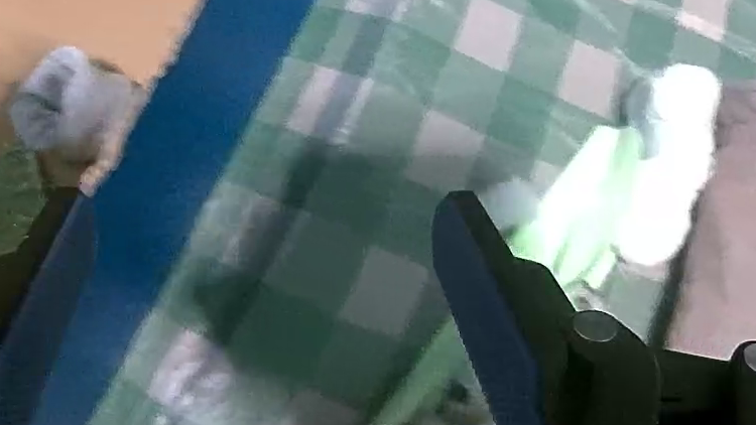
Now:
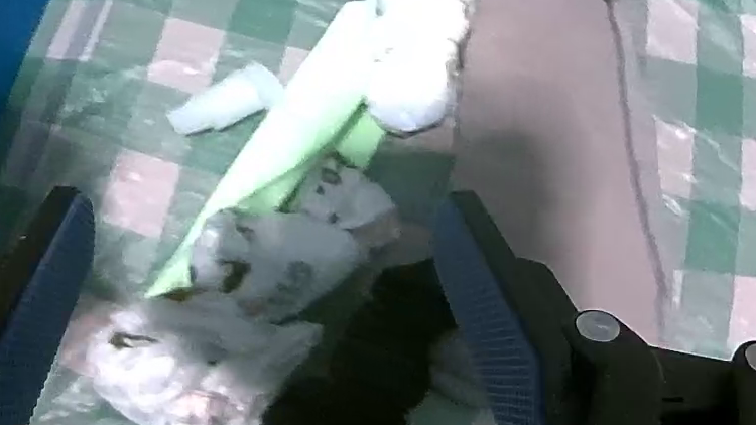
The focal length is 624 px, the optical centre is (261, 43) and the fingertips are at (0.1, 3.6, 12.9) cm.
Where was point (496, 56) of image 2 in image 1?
[730, 210]
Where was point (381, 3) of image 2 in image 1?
[651, 145]
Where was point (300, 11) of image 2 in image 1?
[552, 124]
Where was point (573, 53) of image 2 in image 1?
out of view
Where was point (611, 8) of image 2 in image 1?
out of view
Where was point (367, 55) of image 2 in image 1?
[622, 190]
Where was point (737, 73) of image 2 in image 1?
out of view
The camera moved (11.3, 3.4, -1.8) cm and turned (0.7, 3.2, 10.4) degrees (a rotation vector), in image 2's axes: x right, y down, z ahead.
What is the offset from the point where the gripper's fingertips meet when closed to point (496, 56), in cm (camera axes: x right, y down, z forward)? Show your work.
In image 1: (730, 210)
Lens distortion: too large to triangulate
Estimated depth ≈ 23.7 cm
Right of the camera ≈ 9.4 cm
Down from the camera ≈ 0.5 cm
From the fingertips = (right, down, depth) - fingertips = (9.4, 0.5, 23.7) - (0.1, 3.6, 12.9) = (9.3, -3.1, 10.8) cm
Between the fingers? no
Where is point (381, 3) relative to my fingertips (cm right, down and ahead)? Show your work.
In image 1: (651, 145)
Lens distortion: too large to triangulate
Estimated depth ≈ 26.1 cm
Right of the camera = (x - centre x) × depth / focal length = (381 - 261) × 26.1 / 624 = 5.0 cm
Down from the camera = (y - centre y) × depth / focal length = (3 - 43) × 26.1 / 624 = -1.7 cm
From the fingertips = (right, down, depth) - fingertips = (5.0, -1.7, 26.1) - (0.1, 3.6, 12.9) = (4.9, -5.3, 13.2) cm
Between the fingers? no
